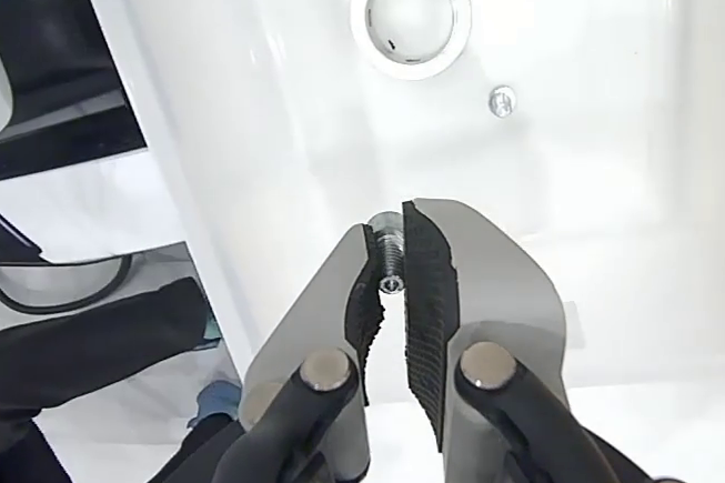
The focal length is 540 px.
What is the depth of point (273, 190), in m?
0.270
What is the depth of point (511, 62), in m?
0.231
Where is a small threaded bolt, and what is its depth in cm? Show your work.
Pixel: (386, 227)
Opposite edges: (385, 212), (390, 293)
Size in the image = √((390 − 385)² + (293 − 212)²) = 81 px
Actual size ≈ 2.0 cm
Distance = focal length × actual size / size in the image = 540 × 2.0 / 81 = 13.3 cm
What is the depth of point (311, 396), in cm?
8.3
